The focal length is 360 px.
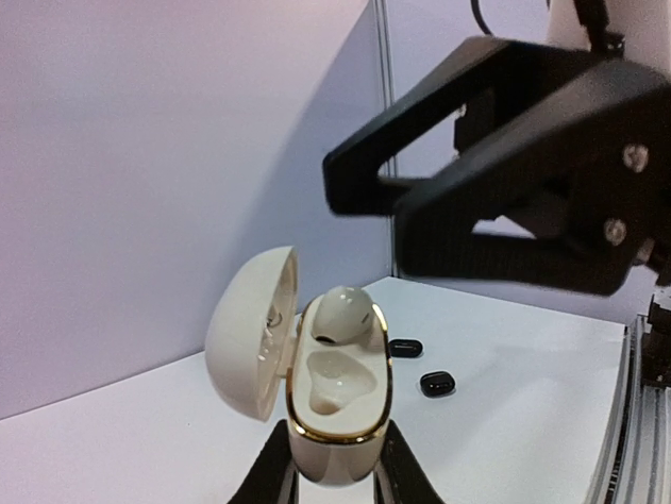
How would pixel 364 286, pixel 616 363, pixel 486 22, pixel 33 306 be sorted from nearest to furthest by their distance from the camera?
pixel 33 306
pixel 616 363
pixel 486 22
pixel 364 286

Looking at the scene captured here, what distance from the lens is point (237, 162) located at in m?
0.715

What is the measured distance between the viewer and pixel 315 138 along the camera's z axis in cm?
85.9

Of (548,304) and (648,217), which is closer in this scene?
(648,217)

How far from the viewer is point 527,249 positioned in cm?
7.6

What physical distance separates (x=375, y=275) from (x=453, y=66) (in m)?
1.024

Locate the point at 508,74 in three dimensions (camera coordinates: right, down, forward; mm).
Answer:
(55, -56, 96)

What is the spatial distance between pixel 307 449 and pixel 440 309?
828 mm

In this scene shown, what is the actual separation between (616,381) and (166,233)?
846mm

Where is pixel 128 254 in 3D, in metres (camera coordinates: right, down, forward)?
(-0.370, 0.006, 0.576)

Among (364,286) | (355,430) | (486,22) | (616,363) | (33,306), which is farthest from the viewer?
(364,286)

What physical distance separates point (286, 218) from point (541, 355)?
0.617 m

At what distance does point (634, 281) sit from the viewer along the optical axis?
0.647 metres

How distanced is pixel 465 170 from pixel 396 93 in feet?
3.488

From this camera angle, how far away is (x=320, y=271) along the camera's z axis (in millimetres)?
932

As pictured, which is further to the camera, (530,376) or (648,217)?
(530,376)

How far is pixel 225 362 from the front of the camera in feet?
0.213

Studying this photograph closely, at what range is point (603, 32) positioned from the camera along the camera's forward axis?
3.23 inches

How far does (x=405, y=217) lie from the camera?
0.063m

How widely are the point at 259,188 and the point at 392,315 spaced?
41.8 cm

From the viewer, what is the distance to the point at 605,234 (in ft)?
0.259

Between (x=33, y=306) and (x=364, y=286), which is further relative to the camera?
(x=364, y=286)

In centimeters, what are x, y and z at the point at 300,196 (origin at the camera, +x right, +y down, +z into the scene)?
(-8.3, -13.2, 84.9)
